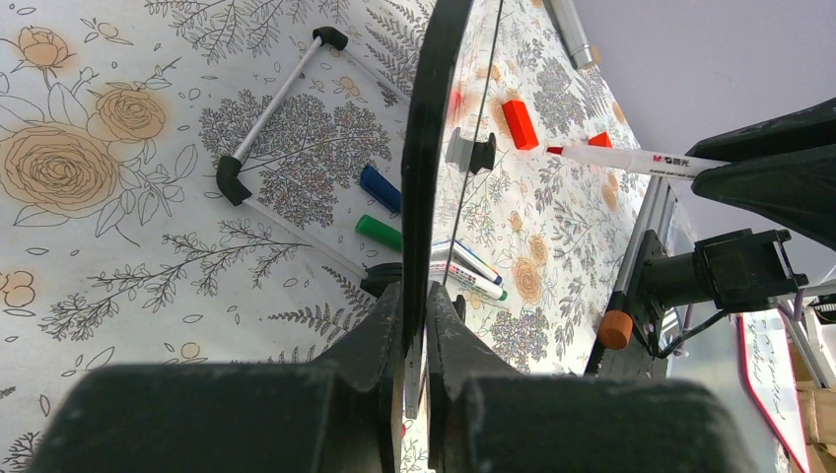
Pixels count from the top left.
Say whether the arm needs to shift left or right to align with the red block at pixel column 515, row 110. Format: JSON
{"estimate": "right"}
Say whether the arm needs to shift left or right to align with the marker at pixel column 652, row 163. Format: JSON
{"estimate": "right"}
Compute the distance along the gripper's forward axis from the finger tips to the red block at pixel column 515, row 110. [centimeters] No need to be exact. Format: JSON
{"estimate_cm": 30}
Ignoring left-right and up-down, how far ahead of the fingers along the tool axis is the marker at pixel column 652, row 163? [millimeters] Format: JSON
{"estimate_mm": 61}
